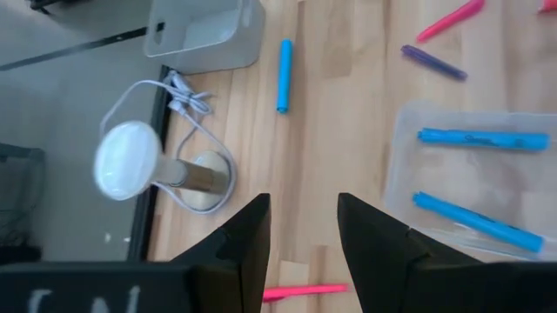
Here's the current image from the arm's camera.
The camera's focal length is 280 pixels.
**Which way, right or left, should the view swing so the shot moves off the pink marker located at 441,26 and onto the blue marker located at 287,46?**
left

**If the photo is flipped horizontally, on which side of the blue marker located at 287,46 would the pink marker located at 441,26 appear: left or right?**
left

